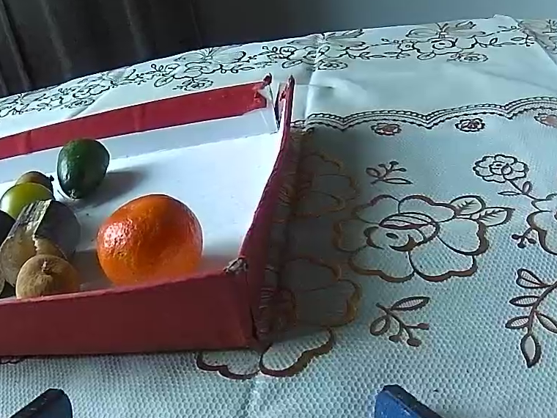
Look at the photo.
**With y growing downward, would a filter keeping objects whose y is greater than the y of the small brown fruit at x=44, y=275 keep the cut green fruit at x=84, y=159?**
No

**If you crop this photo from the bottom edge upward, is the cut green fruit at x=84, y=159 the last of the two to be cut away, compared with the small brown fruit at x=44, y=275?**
Yes

